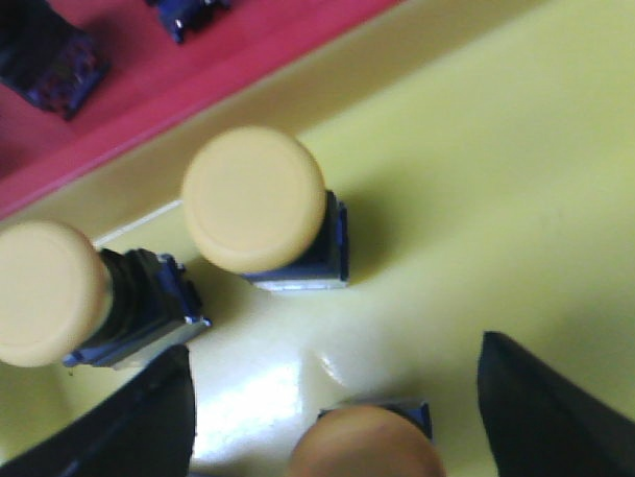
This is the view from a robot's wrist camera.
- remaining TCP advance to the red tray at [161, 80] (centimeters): 14
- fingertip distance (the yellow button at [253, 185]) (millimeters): 54
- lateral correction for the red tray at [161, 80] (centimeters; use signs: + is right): -8
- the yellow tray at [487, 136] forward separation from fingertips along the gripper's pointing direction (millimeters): 112
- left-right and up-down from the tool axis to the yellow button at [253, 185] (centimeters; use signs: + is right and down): [-2, -4]
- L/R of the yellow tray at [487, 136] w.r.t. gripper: right
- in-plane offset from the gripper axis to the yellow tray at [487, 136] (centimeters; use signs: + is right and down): [6, -4]
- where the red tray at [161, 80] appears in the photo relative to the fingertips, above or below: above
